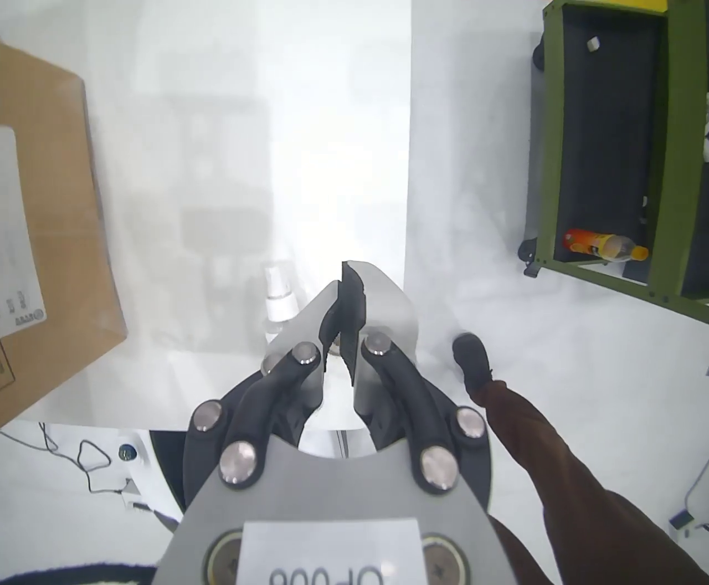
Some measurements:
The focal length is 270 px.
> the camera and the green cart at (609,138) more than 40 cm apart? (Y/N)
Y
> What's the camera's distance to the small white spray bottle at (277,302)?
Its depth is about 24.3 cm.
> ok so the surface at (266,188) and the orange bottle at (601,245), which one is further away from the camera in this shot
The orange bottle at (601,245) is more distant.
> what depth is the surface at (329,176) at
Looks like 21.8 cm.
